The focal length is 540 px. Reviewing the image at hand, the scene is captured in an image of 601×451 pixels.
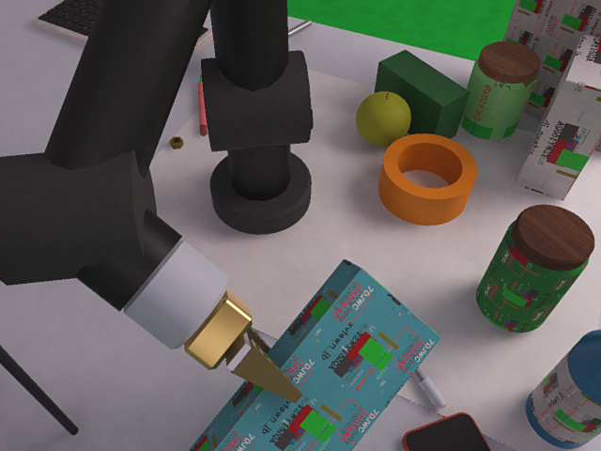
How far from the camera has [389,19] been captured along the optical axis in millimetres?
2083

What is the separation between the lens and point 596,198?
68.5cm

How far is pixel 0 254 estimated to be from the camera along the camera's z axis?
0.346m

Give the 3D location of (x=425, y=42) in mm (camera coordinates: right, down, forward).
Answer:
(455, -665, 1986)

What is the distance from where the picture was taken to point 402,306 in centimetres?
41.8

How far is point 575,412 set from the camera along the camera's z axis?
446 mm

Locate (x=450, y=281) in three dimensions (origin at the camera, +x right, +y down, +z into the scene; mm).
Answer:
(165, 62, 605)

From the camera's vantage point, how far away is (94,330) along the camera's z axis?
0.560 meters

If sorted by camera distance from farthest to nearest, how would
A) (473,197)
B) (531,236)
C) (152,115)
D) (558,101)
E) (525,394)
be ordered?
(473,197) → (558,101) → (525,394) → (531,236) → (152,115)

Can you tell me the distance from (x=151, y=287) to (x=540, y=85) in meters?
0.614

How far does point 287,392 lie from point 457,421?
198 millimetres

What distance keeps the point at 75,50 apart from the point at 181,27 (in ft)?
1.973

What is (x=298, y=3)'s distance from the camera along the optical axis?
2.154m

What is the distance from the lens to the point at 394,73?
2.356 ft

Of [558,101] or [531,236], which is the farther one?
[558,101]

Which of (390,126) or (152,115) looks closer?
(152,115)

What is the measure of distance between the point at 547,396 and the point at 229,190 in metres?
0.388

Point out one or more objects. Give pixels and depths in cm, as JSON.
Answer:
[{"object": "plug", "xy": [430, 390], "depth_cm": 51.5}, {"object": "bottle", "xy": [599, 381], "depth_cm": 41.0}, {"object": "box", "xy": [577, 115], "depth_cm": 59.3}]
